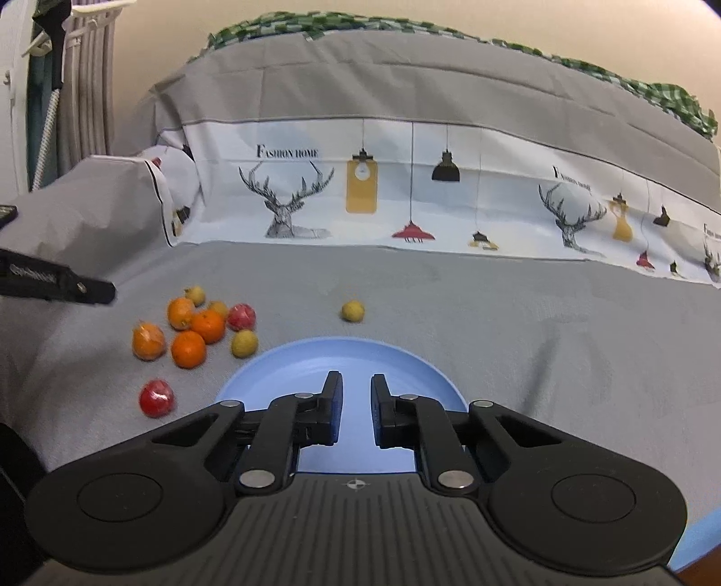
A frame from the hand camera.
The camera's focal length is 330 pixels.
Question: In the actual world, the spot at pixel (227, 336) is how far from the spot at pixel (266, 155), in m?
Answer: About 0.434 m.

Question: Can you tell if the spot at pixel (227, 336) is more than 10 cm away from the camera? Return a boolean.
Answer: True

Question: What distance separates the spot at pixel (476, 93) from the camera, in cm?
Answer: About 56.3 cm.

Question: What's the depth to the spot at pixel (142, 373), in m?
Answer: About 0.291 m.

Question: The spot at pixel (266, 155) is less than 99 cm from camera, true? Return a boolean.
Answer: True

